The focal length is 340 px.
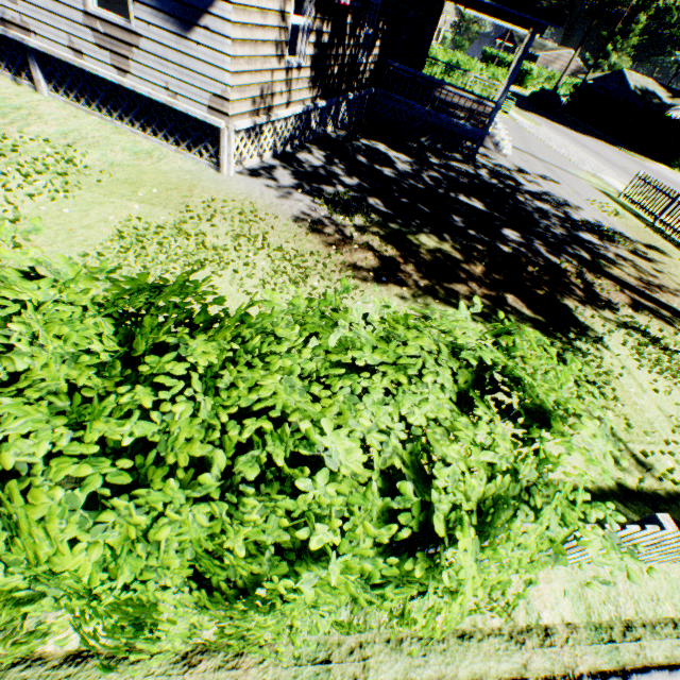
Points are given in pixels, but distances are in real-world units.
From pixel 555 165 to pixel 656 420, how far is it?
17.8m

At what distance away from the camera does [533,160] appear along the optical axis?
1761 cm

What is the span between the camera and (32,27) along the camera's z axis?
23.5 feet

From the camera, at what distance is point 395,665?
8.53ft

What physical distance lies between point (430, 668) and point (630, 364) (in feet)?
21.7

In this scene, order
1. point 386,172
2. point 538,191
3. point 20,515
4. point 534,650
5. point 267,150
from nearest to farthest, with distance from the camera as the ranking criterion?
point 20,515, point 534,650, point 267,150, point 386,172, point 538,191

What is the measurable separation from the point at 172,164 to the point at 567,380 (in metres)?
8.39

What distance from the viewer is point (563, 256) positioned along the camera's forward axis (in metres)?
9.54

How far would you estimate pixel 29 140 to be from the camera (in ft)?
21.6

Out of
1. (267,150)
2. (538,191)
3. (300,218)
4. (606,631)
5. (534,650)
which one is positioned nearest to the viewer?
(534,650)

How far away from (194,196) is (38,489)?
267 inches

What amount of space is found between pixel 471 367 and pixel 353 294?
12.2 ft

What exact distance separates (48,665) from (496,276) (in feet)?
27.8

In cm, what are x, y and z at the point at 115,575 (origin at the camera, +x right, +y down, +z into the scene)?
(-80, 84, 121)

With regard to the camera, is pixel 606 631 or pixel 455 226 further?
pixel 455 226

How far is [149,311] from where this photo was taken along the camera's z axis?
1.71 m

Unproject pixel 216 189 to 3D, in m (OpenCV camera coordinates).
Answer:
(-2.59, -3.15, 7.12)

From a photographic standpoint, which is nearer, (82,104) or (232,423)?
(232,423)

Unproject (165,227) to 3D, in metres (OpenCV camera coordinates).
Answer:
(-2.94, -1.88, 5.71)

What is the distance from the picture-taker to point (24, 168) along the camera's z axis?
5918mm

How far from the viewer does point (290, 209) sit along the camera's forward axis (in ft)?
24.1

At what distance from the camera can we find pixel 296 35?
45.5 ft

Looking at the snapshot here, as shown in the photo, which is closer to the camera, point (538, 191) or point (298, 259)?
point (298, 259)
